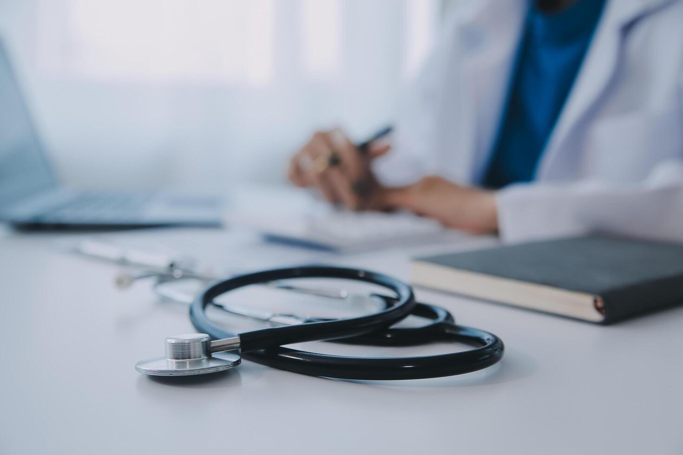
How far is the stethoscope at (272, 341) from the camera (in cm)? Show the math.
Edges: (165, 339), (503, 344)
Actual size ≈ 14.4 cm
Apparent size = √((503 - 165)² + (344 - 339)²) = 338 px
Focal length ≈ 560 px
Depth = focal length · actual size / apparent size = 560 · 14.4 / 338 = 23.9 cm
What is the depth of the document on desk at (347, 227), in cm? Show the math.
Edges: (231, 195), (441, 235)
Actual size ≈ 22.6 cm
Apparent size = √((441 - 231)² + (235 - 195)²) = 214 px
Depth = focal length · actual size / apparent size = 560 · 22.6 / 214 = 59.1 cm
